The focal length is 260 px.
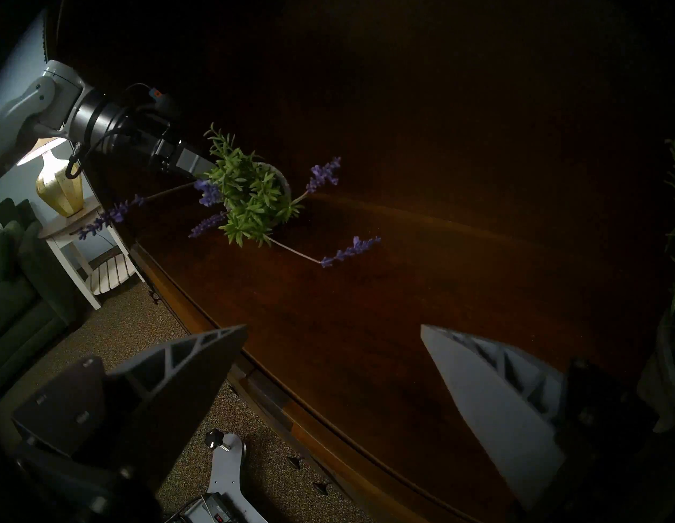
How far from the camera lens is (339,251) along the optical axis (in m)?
0.322

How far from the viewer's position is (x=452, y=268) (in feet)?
0.894

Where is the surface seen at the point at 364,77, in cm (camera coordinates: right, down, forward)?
(3.5, -23.1, 30.4)

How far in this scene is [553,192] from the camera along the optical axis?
0.241m

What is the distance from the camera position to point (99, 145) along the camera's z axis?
28.2 centimetres

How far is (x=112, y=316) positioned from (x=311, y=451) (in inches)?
75.35

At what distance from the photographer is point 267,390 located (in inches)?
8.03

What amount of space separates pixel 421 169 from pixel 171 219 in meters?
0.472

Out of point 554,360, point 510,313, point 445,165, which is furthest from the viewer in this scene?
point 445,165

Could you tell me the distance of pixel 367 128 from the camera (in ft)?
1.124

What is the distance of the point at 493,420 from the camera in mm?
65

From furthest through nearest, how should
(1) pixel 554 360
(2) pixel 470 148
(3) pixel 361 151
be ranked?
1. (3) pixel 361 151
2. (2) pixel 470 148
3. (1) pixel 554 360

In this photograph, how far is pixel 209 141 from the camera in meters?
0.533

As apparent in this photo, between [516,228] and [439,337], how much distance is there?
266 mm

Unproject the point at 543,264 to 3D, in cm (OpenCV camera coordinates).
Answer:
(21.9, 0.4, 25.4)

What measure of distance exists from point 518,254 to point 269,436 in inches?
36.93

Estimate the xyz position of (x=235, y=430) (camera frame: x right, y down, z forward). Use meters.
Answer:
(-0.365, 0.610, 0.860)

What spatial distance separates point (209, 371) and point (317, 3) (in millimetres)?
416

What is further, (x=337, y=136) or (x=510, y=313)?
(x=337, y=136)

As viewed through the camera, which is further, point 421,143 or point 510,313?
point 421,143

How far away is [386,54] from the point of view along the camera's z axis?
271mm

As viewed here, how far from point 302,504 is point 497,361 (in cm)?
91.5

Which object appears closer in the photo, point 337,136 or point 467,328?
point 467,328
